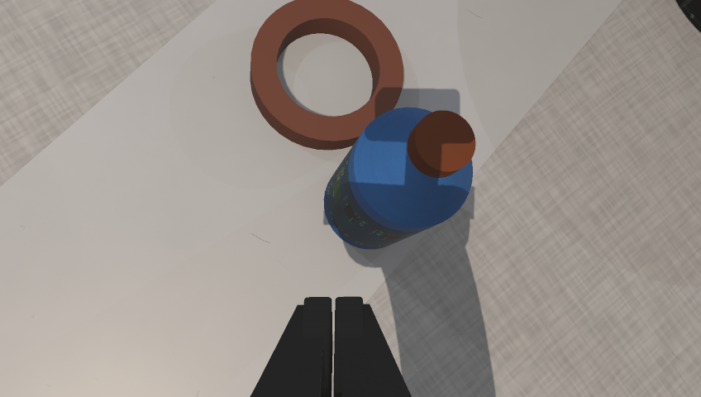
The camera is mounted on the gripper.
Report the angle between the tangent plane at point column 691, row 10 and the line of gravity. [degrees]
28
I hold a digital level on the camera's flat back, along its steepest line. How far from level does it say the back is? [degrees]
16
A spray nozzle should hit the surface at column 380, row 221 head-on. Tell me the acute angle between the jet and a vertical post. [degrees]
89
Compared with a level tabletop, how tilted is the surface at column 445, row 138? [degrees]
0
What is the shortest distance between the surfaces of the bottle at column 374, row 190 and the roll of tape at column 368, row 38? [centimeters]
1.1
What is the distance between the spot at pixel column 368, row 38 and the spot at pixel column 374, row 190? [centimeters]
16.8
